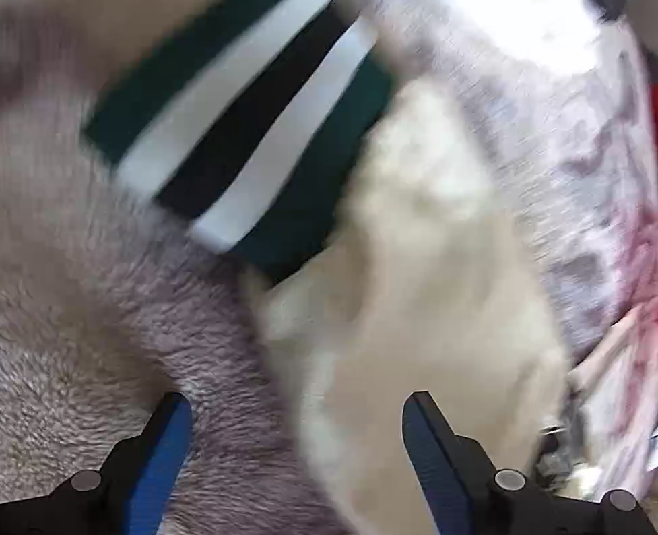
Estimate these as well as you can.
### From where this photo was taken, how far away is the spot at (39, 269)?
11.7 centimeters.

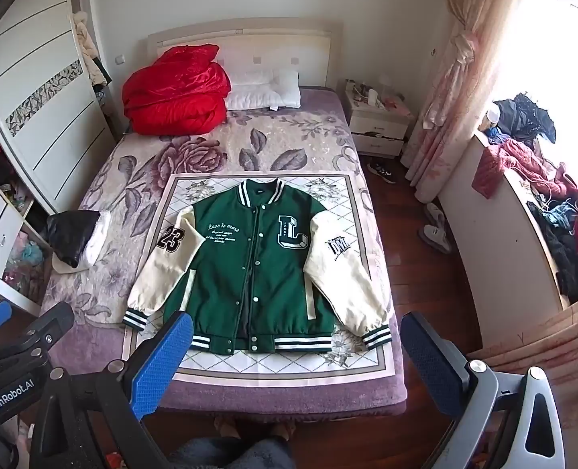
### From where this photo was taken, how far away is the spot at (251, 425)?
95.5 centimeters.

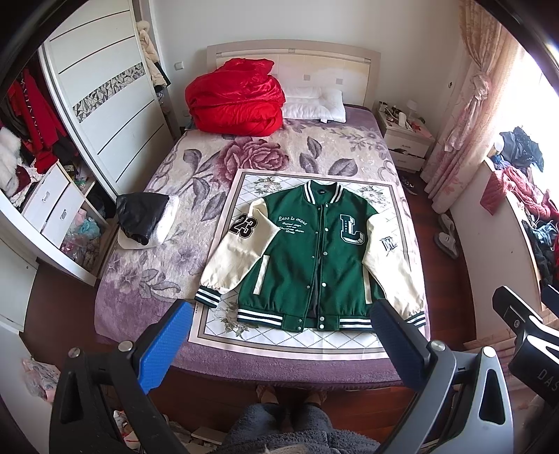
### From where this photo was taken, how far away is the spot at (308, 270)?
83.0 centimeters.

